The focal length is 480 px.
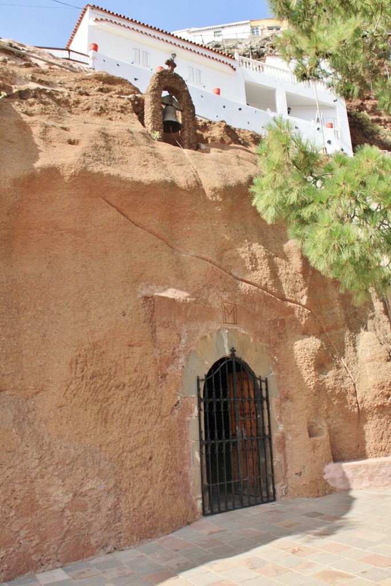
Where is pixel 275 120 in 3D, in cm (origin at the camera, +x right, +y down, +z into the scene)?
(107, -233, 652)

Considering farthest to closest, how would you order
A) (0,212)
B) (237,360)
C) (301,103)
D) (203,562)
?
(301,103)
(237,360)
(0,212)
(203,562)

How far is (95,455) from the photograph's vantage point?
5.07 meters

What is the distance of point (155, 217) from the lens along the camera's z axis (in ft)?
21.8

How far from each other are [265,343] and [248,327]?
386mm

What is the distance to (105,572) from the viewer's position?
441cm

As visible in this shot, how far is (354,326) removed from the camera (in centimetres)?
795

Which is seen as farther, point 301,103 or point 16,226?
point 301,103

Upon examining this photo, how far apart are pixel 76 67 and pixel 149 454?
22.9 feet

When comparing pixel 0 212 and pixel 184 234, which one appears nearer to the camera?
pixel 0 212

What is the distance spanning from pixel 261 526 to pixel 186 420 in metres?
1.47

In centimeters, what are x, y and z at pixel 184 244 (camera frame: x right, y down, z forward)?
(-15, -69, 682)

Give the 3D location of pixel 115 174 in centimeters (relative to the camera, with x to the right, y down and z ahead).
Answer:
(-105, -155, 632)

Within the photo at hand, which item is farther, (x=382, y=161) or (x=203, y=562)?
(x=382, y=161)

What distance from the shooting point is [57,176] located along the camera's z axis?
5.95 meters

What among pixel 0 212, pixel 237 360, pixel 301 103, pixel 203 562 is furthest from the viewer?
pixel 301 103

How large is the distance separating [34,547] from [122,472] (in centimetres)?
108

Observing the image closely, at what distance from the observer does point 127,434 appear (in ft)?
17.5

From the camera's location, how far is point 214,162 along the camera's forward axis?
769 centimetres

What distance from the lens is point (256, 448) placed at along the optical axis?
683 cm

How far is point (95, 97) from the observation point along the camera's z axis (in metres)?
7.60

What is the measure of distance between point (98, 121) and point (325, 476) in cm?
608

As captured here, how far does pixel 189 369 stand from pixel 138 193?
2445mm
